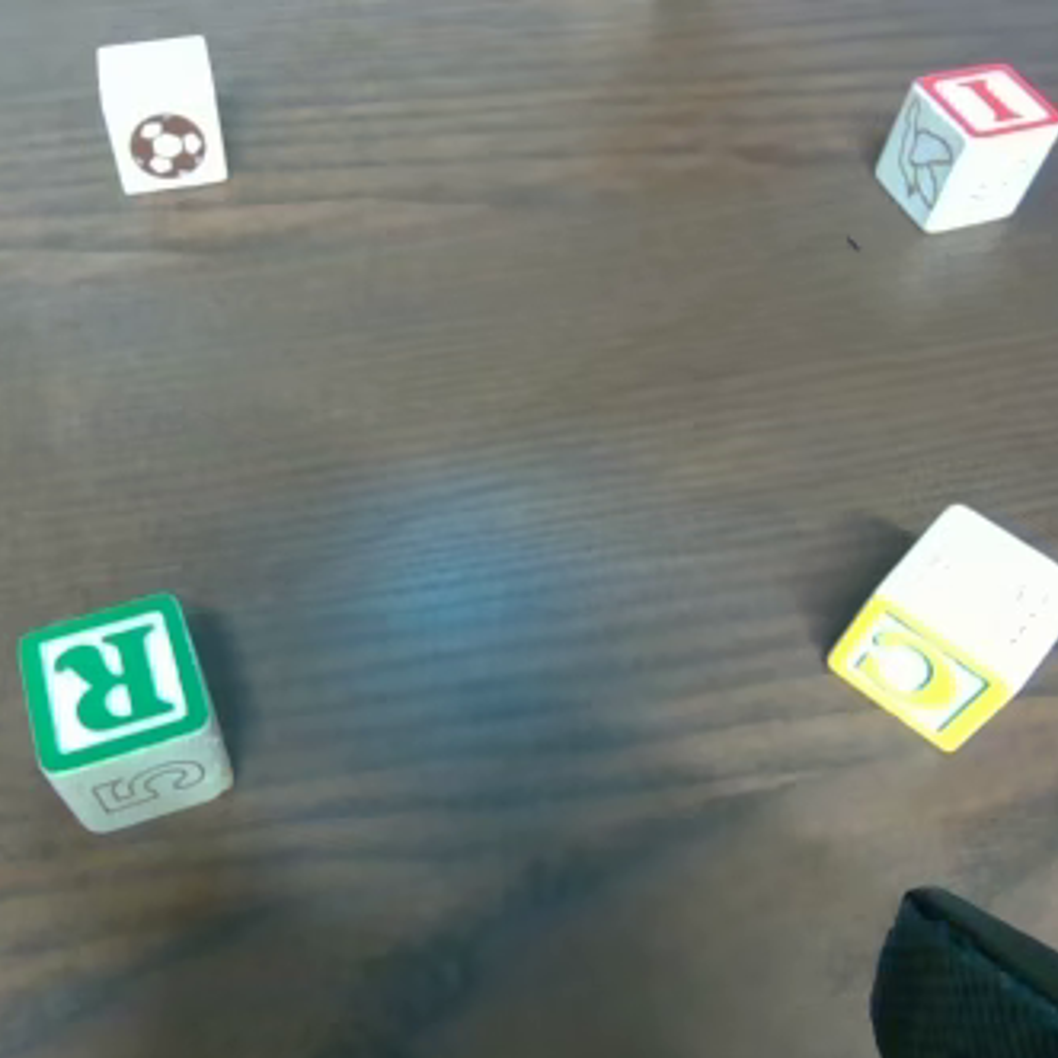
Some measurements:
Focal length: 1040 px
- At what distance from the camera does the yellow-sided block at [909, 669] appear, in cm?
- about 20.0 cm
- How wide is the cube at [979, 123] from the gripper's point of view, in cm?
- about 4.0 cm
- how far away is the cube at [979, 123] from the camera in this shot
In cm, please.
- about 27.0 cm
